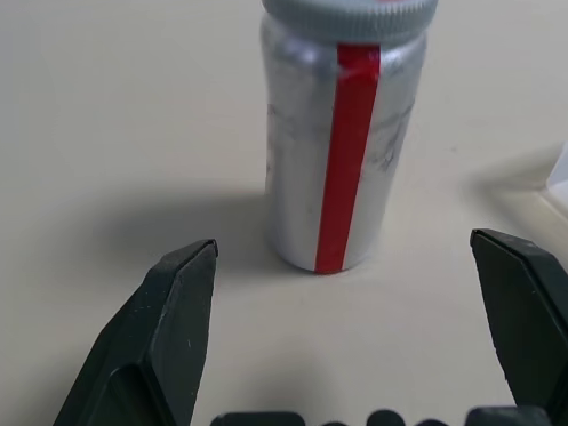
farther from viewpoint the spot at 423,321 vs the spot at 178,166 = the spot at 178,166
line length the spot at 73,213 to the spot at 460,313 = 6.9 in
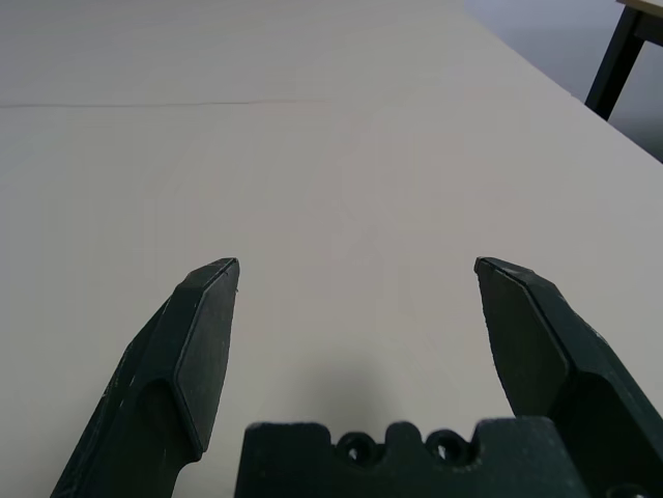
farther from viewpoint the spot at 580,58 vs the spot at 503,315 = the spot at 580,58
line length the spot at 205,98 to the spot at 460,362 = 16.0 in
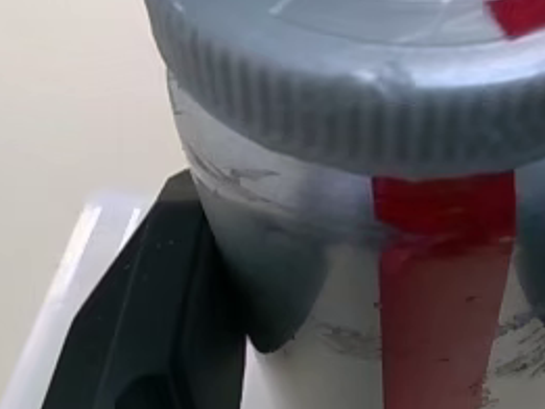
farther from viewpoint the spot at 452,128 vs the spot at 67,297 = the spot at 67,297
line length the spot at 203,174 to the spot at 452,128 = 1.2 in
